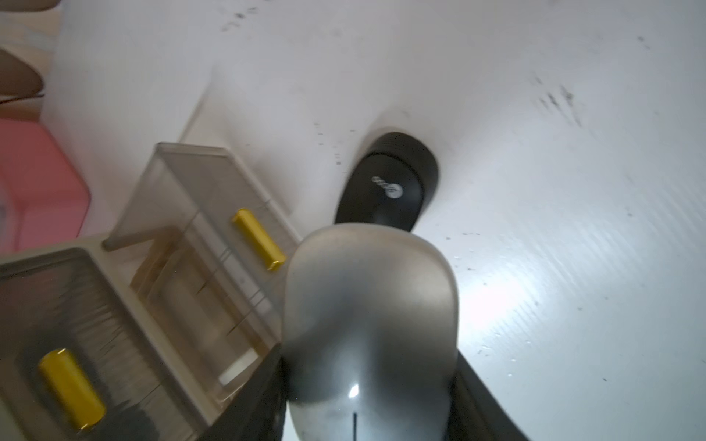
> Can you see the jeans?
no
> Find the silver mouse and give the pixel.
(371,305)
